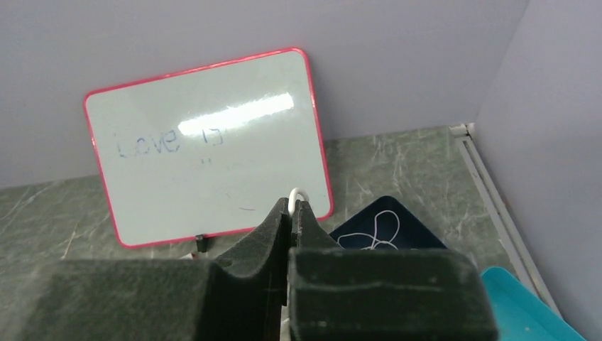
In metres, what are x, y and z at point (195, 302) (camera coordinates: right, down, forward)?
(-0.011, 0.013, 0.031)

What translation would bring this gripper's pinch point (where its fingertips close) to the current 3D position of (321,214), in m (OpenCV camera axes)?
(0.031, 0.062, 0.393)

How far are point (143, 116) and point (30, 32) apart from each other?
0.614 ft

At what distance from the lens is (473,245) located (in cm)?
52.3

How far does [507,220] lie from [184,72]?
0.629 meters

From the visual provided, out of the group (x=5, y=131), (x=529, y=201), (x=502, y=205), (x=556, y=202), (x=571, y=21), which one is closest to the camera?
(x=571, y=21)

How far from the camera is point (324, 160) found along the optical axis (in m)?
0.533

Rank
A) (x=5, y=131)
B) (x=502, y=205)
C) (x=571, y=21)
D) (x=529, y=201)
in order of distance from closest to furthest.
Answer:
1. (x=571, y=21)
2. (x=529, y=201)
3. (x=502, y=205)
4. (x=5, y=131)

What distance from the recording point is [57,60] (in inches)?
19.55

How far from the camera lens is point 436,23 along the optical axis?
48.9cm

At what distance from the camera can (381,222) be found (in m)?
0.543

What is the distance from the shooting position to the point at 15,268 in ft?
1.995

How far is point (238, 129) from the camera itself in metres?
0.537

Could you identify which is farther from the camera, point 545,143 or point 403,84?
point 403,84

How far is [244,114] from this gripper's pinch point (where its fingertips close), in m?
0.413

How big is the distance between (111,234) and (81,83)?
29.9 cm

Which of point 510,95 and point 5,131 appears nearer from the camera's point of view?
point 510,95

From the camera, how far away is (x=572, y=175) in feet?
1.404

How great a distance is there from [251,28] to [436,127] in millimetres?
440

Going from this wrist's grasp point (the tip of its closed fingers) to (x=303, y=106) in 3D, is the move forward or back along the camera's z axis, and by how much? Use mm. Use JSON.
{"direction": "forward", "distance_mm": 374}

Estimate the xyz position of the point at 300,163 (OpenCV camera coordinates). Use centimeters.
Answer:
(-1.0, -1.0, 53.7)

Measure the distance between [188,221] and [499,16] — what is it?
0.630 m

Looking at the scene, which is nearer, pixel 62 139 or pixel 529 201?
pixel 529 201

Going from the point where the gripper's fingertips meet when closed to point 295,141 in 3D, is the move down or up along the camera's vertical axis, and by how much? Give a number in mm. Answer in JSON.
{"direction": "up", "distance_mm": 66}

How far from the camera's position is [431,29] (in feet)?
1.627

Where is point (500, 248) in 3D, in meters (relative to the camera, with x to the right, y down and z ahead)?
(0.326, 0.133, 0.514)

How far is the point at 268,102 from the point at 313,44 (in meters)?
0.121
